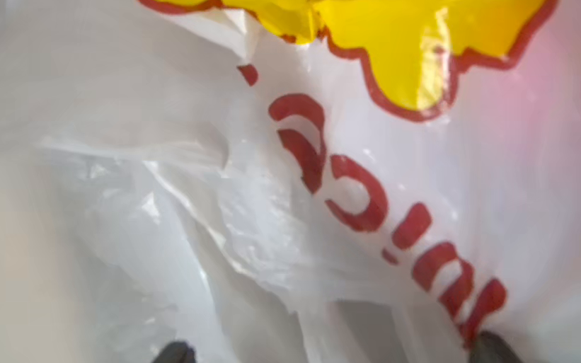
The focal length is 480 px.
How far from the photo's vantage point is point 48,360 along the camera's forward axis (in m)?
0.147

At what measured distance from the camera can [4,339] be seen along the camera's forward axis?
149 millimetres

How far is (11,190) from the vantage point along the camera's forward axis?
147 mm

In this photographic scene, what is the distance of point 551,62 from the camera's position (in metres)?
0.062

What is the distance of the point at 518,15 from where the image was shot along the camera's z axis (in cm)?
6.2

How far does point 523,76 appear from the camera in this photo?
0.212 feet

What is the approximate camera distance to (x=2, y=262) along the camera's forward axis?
149 mm
